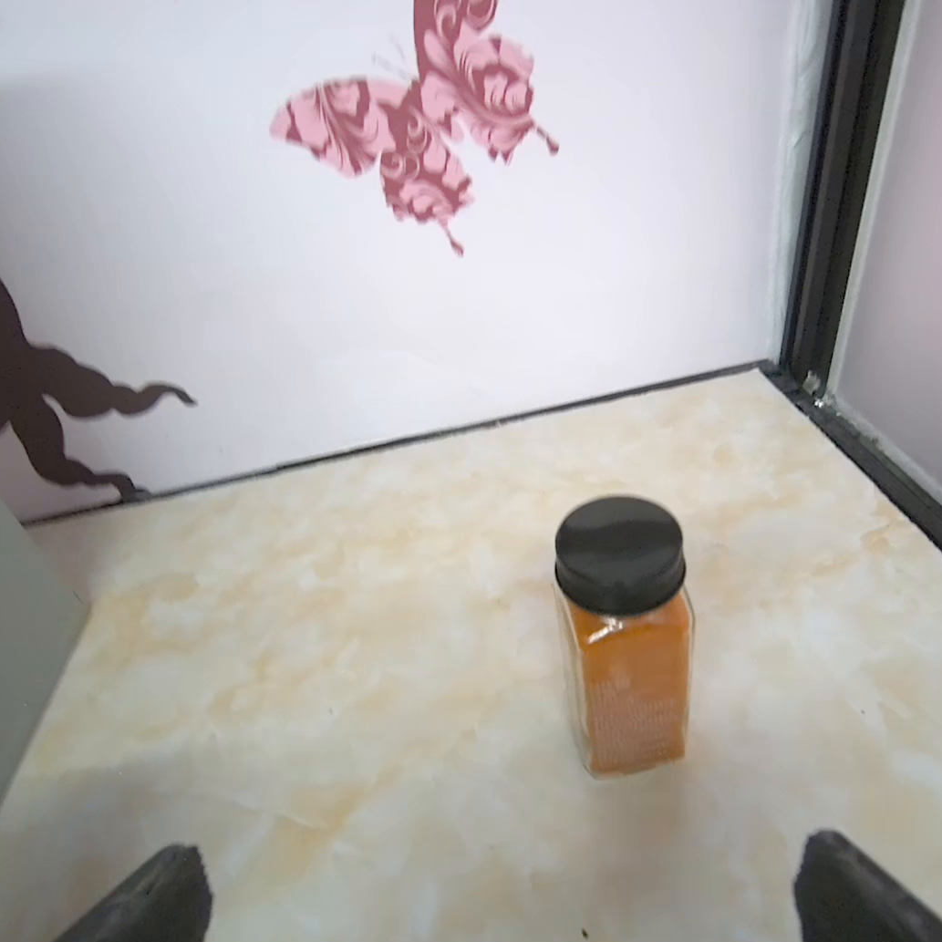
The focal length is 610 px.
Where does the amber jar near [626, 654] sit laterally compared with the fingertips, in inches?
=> It's 1.8 in to the right.
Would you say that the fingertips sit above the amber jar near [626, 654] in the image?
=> No.
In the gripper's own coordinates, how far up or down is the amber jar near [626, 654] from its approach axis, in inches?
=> The gripper should go 1.7 in down.
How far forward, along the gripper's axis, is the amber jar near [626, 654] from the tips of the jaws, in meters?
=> Estimated 0.102 m.
